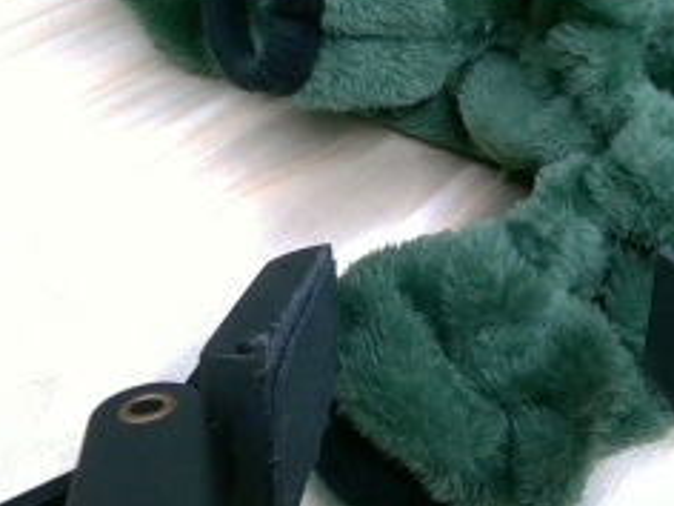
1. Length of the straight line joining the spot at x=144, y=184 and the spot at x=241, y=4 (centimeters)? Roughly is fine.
5 cm
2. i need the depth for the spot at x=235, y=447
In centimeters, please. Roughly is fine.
7 cm
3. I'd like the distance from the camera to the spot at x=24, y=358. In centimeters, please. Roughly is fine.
14 cm
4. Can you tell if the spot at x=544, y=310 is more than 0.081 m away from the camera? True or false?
true
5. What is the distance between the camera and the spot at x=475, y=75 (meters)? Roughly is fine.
0.15 m
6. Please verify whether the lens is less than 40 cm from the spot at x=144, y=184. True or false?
true
